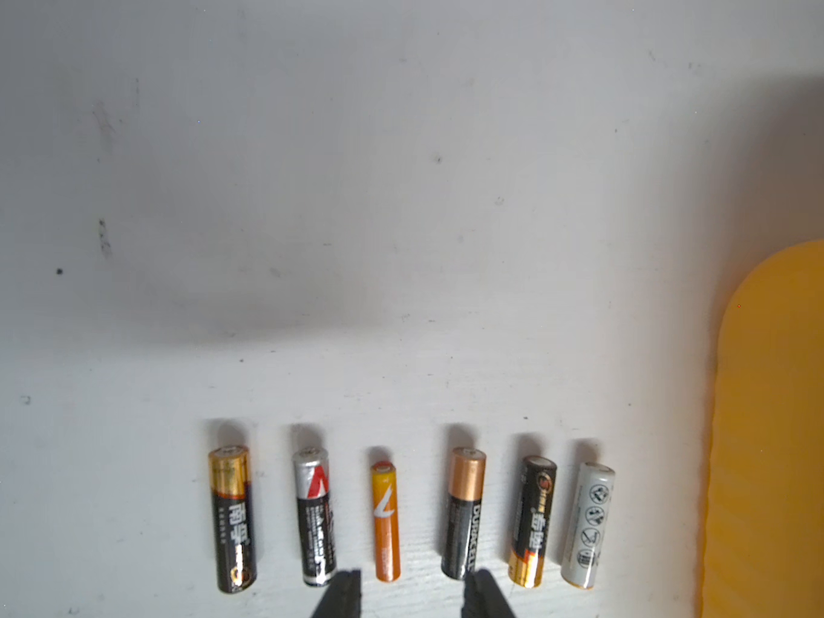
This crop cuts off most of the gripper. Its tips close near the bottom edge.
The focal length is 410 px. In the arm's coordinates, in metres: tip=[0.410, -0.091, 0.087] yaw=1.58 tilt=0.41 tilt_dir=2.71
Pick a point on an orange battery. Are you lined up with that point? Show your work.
Orange battery: at (385, 522)
Spot straight below the gripper: (386, 479)
Error right in the picture: about -0.001 m
Error up in the picture: about -0.016 m
Picture right, in the arm's axes = (cos(yaw), sin(yaw)) = (cos(1.58), sin(1.58)) = (-0.009, 1.000)
Picture up, in the arm's axes = (-sin(yaw), cos(yaw)) = (-1.000, -0.009)
Move = error right * picture right + error up * picture up = -0.001 * (-0.009, 1.000) + (-0.016) * (-1.000, -0.009) = (0.016, -0.001) m
Goal = tip + move = (0.410, -0.091) + (0.016, -0.001) = (0.426, -0.092) m
Distance to move = sqrt(0.016^2 + (-0.001)^2) = 0.016 m
Lined up (within 0.02 m)? 0.016 < 0.02, so yes
